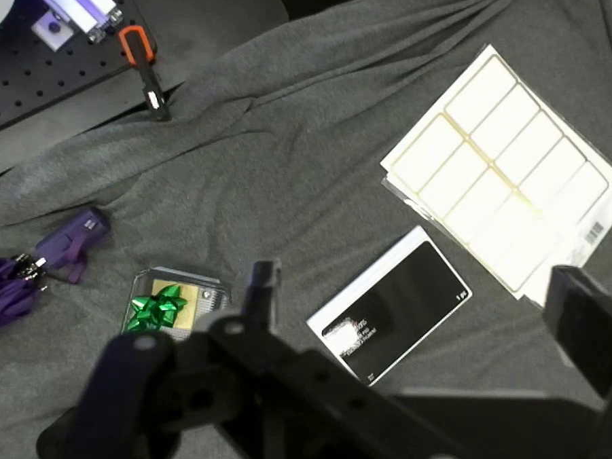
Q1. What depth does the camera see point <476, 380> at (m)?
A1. Point <476, 380> appears at a camera distance of 0.704 m.

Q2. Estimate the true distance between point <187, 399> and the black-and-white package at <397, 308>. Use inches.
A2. As the crow flies, point <187, 399> to the black-and-white package at <397, 308> is 22.6 in.

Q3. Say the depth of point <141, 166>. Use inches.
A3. In this image, the depth of point <141, 166> is roughly 23.3 in.

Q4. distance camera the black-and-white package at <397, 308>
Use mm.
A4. The range from the camera to the black-and-white package at <397, 308> is 664 mm.

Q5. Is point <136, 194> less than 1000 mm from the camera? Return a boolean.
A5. true

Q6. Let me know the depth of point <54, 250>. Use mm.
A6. The z-distance from the camera to point <54, 250> is 568 mm.

